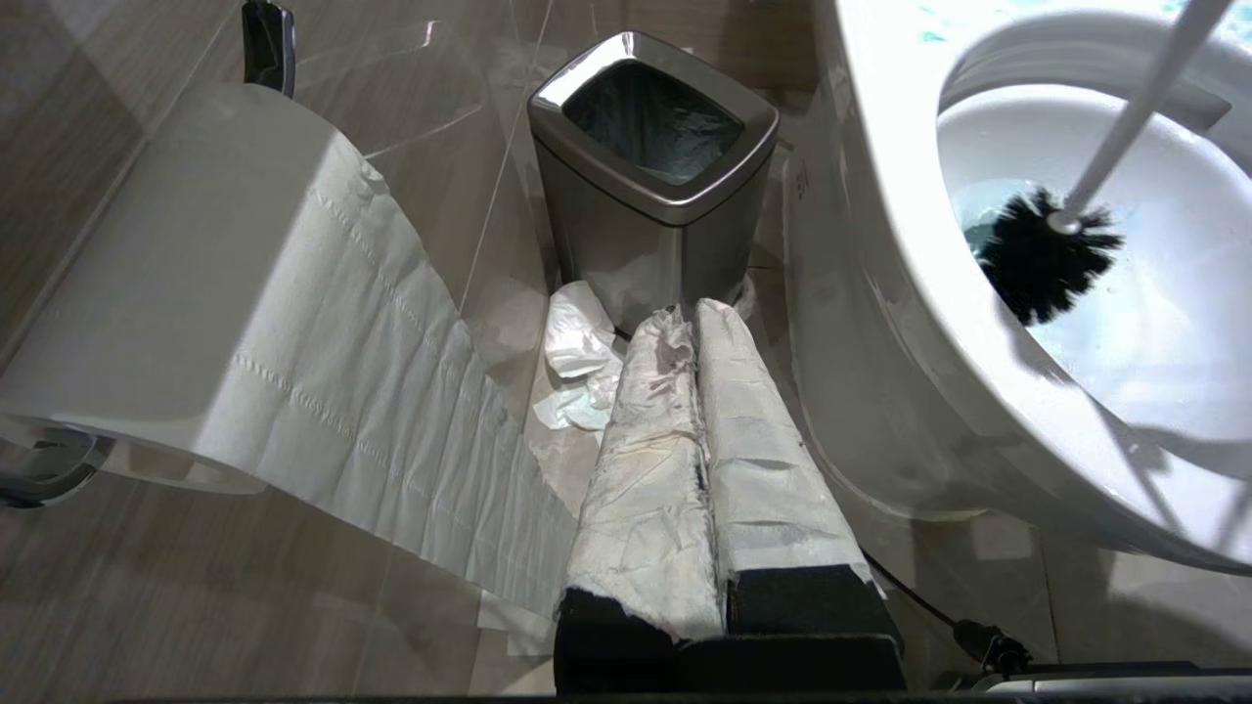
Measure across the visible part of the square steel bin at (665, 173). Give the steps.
Physical size ~ 24.8 cm
Edges: (547, 198), (774, 151)
Size in pixels = sqrt((774 - 547)**2 + (198 - 151)**2) = 232 px
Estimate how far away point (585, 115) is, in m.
0.691
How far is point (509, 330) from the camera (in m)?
0.721
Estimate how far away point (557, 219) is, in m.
0.746
